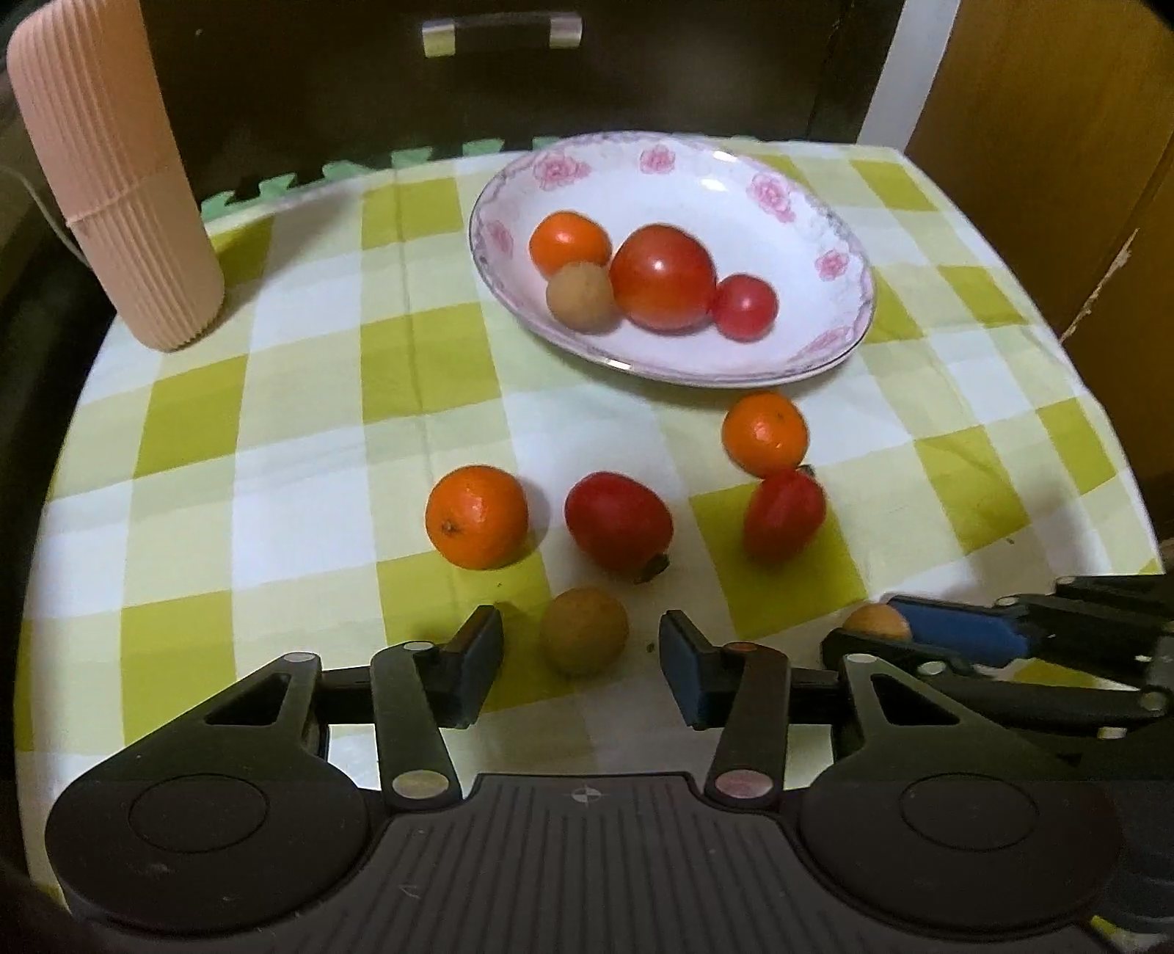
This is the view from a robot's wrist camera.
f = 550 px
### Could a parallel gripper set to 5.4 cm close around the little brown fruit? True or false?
True.

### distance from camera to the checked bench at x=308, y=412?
~20.0 cm.

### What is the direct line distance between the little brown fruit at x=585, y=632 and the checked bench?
~14.1 cm.

